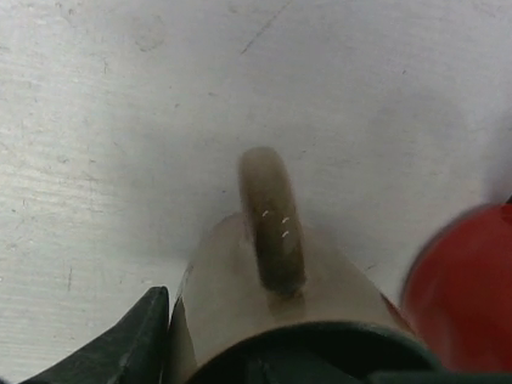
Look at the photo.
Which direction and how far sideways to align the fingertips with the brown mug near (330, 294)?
right: 3.0 centimetres
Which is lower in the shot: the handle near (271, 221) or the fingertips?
the fingertips
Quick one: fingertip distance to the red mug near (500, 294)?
9.2 centimetres
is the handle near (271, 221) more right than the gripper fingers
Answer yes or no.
yes
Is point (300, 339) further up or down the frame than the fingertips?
down
